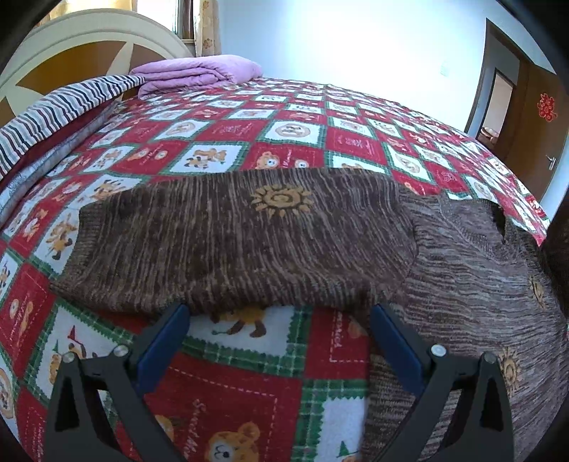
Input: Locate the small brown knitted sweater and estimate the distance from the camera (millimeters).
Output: (462, 270), 147 millimeters
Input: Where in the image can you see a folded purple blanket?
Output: (199, 73)
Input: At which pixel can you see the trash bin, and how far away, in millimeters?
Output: I can't tell, because I don't see any trash bin.
